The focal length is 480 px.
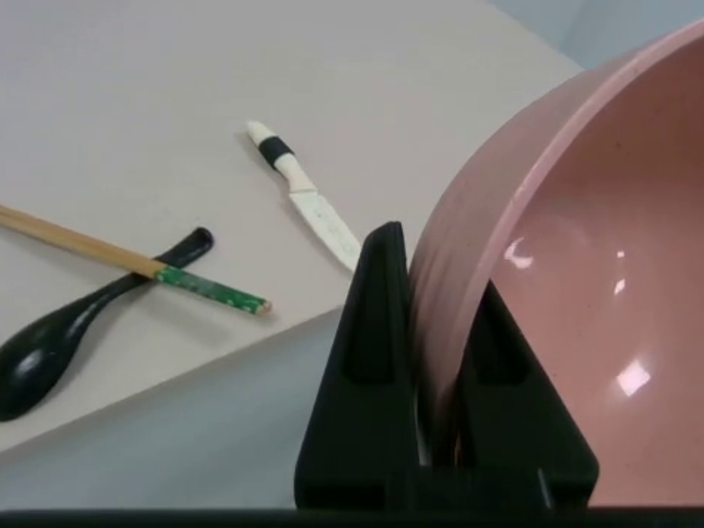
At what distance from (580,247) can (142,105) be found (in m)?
0.431

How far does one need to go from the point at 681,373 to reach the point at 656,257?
0.130 feet

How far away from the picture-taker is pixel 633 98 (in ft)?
0.376

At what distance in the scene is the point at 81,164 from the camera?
39.4 centimetres

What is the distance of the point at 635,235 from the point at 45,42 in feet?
1.871

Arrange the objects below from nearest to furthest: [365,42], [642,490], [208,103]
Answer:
[642,490], [208,103], [365,42]

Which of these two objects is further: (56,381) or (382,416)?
(56,381)

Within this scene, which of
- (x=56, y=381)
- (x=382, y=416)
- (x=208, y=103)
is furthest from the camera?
(x=208, y=103)

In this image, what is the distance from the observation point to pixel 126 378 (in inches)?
11.31

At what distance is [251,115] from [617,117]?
40.7 cm

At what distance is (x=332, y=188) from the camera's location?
1.394ft

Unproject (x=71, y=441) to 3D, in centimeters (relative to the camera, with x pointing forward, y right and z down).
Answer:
(26.8, -15.1, 9.6)

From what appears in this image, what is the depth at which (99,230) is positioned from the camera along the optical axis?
0.354 m

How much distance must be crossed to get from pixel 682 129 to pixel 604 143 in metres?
0.020

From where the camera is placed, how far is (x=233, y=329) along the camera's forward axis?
319mm

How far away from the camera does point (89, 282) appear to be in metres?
0.324

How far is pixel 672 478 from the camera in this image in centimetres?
14.6

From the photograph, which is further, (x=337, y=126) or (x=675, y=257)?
(x=337, y=126)

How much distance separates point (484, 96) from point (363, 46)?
0.548 ft

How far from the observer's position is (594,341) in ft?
0.505

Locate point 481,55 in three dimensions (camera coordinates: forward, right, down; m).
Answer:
(0.668, 0.181, -0.291)

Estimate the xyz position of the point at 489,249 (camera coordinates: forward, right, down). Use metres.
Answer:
(0.076, 0.022, -0.002)

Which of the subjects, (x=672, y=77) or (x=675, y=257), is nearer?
(x=672, y=77)
